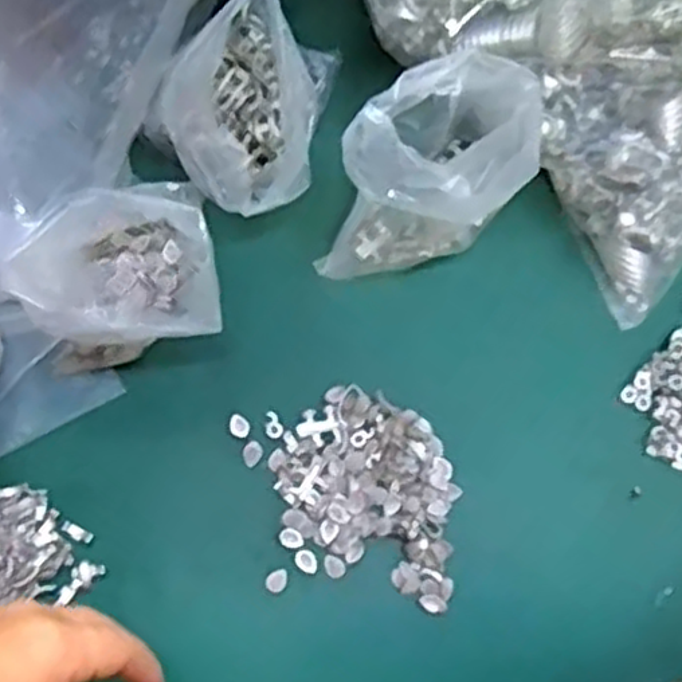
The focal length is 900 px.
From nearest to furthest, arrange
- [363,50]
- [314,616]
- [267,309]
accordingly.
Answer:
[314,616] → [267,309] → [363,50]

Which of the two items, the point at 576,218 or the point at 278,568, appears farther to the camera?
the point at 576,218

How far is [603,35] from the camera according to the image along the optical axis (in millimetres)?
510

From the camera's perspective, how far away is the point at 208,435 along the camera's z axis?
513 millimetres

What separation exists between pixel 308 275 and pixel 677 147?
21.5 cm

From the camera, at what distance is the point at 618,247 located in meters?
0.544

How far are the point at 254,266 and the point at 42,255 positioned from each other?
5.30 inches

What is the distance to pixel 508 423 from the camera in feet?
1.731

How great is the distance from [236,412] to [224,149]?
15.2 cm

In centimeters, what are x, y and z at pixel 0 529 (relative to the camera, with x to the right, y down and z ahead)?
(-18.6, 10.3, 47.5)

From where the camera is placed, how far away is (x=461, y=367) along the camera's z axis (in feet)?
1.761

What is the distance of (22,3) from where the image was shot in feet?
1.771

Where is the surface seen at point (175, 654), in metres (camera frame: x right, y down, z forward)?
(-0.090, 0.171, 0.477)

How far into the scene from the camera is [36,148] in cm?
54.9

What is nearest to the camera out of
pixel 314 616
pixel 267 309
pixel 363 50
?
pixel 314 616

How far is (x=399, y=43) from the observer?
540 millimetres

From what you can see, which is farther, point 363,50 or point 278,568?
point 363,50

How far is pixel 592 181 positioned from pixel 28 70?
0.344 metres

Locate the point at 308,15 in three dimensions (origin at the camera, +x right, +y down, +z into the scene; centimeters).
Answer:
(-2.2, -20.6, 58.6)

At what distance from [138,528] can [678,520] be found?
0.305 m

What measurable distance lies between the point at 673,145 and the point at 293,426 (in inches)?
10.17

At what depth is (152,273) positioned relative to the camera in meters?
0.510
